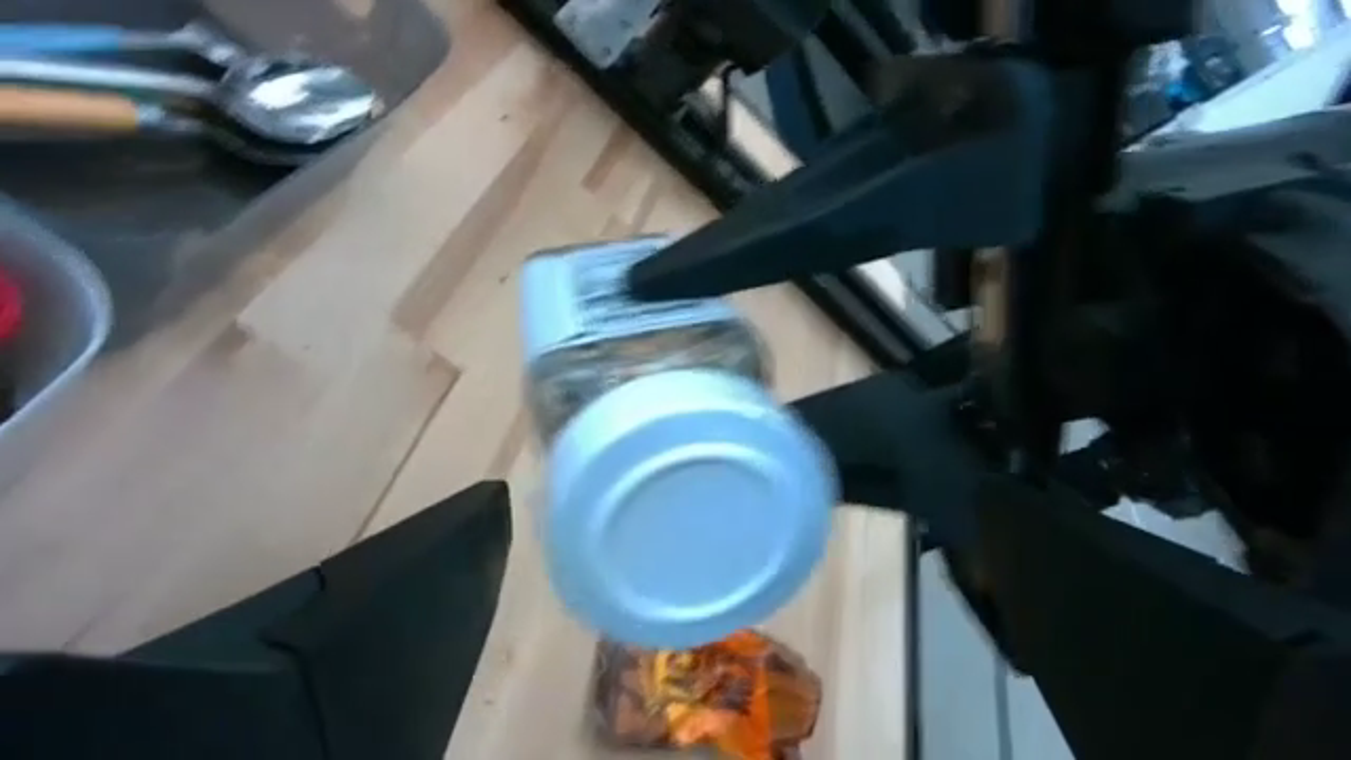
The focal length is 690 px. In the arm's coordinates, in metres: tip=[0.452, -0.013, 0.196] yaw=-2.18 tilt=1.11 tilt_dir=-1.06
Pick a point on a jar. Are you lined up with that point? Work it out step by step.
Jar: at (691, 488)
Where the gripper would land if it went straight down: (744, 505)
Offset right in the picture ≈ -0.013 m
Offset up in the picture ≈ -0.002 m
Picture right, in the arm's axes = (cos(yaw), sin(yaw)) = (cos(-2.18), sin(-2.18)) = (-0.572, -0.820)
Picture up, in the arm's axes = (-sin(yaw), cos(yaw)) = (0.820, -0.572)
Move = offset right × picture right + offset up × picture up = -0.013 × (-0.572, -0.820) + (-0.002) × (0.820, -0.572) = (0.006, 0.012) m
New position = tip + move = (0.452, -0.013) + (0.006, 0.012) = (0.458, -0.001) m
Length of the move = √(0.006² + 0.012²) = 0.013 m
Lined up (within 0.02 m)? 0.013 < 0.02, so yes
